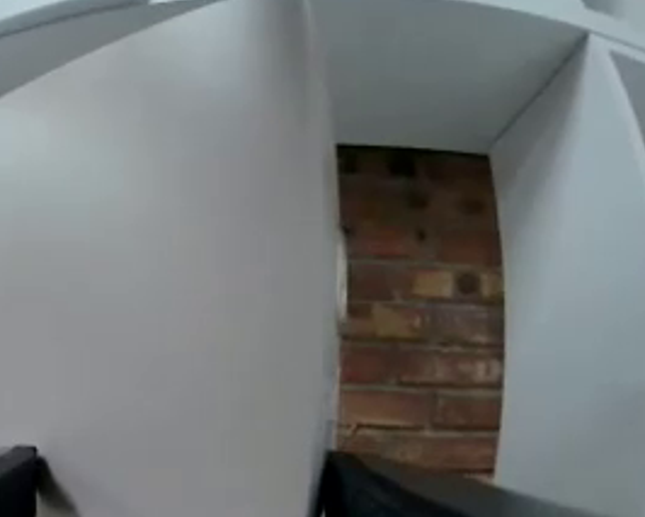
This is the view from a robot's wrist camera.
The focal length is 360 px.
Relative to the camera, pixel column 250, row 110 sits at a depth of 3.3 in.
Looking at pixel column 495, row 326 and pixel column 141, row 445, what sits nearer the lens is pixel column 141, row 445.
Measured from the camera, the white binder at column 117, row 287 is 3.1 in away.
